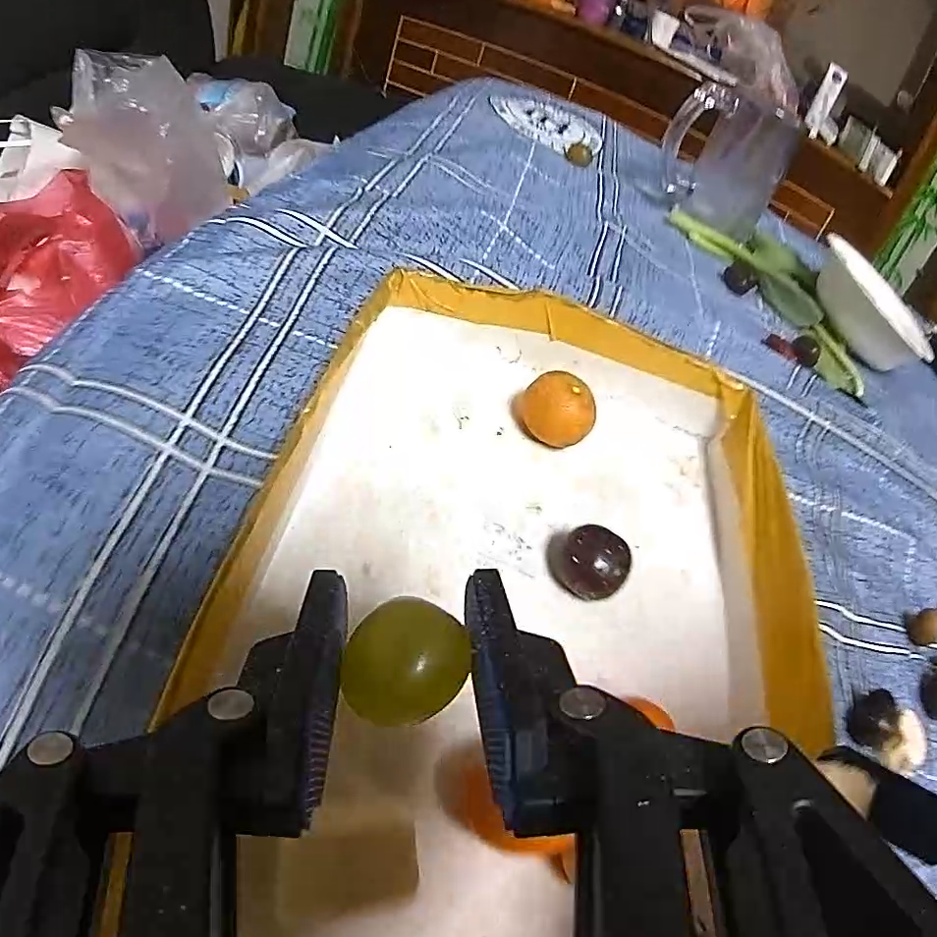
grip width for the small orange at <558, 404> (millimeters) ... 31
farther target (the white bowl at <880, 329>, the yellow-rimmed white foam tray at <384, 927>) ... white bowl
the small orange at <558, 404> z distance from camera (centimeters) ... 24.1
